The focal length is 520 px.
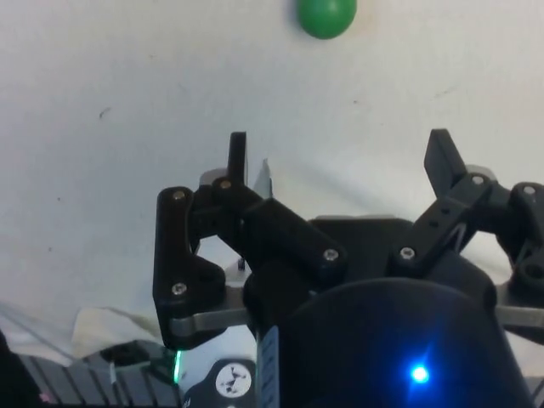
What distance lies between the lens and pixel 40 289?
2.150ft

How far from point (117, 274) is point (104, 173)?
158mm

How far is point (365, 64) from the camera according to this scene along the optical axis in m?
0.430

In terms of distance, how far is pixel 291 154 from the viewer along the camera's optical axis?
49.6cm

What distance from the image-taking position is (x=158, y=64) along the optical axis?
0.437 metres

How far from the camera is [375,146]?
487 mm

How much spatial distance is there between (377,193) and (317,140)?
91mm

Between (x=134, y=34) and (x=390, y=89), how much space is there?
0.712 ft

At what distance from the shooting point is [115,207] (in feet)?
1.819

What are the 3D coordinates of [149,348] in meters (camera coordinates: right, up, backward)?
(-0.177, -0.193, -0.739)

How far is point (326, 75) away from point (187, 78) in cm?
11.9

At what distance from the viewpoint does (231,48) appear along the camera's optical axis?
42.5 cm

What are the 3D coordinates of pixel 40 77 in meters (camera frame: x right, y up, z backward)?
(-0.201, 0.117, -0.450)

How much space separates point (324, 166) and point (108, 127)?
20.7cm

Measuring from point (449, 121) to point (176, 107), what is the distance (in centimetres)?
24.5

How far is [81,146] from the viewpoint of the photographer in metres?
0.500

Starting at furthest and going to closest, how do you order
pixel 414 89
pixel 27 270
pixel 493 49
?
pixel 27 270 → pixel 414 89 → pixel 493 49

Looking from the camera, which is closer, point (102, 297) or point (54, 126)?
point (54, 126)

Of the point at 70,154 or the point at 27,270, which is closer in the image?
the point at 70,154

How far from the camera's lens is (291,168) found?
0.508 m

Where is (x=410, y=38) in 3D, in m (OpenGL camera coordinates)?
(0.108, 0.139, -0.414)

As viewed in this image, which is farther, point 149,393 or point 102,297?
point 149,393

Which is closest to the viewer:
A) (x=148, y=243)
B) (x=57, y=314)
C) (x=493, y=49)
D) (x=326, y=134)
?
(x=493, y=49)
